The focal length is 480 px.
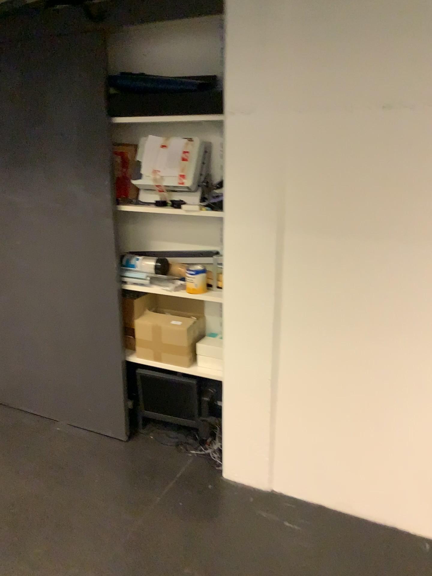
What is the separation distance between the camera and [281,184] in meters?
1.84

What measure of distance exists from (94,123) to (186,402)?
145 centimetres

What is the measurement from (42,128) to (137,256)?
2.58 ft

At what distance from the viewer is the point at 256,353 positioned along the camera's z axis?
2.04m

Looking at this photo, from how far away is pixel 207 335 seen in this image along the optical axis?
93.5 inches

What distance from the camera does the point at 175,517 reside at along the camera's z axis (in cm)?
206

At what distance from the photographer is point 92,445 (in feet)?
8.47

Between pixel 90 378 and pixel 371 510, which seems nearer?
pixel 371 510

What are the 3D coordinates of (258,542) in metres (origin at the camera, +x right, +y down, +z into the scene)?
(0.18, 1.05, 1.93)

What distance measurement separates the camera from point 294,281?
6.30 feet

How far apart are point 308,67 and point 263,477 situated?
174cm

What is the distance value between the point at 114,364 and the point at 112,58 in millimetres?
1551

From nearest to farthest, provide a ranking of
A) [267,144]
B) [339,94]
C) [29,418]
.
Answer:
[339,94]
[267,144]
[29,418]

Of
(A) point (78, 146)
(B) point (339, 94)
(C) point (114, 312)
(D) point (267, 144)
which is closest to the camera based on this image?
(B) point (339, 94)

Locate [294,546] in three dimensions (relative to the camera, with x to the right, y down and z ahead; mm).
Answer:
(318, 1058, 1907)

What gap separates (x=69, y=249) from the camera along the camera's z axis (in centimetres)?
242

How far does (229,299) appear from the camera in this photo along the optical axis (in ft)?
6.68

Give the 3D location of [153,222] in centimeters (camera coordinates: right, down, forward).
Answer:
(-33, -31, 255)

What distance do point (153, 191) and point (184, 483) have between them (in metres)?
1.40

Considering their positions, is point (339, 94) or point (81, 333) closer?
point (339, 94)

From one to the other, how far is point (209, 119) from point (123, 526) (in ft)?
5.76

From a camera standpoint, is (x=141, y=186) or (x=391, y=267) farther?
(x=141, y=186)

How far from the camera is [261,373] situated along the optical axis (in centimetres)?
206
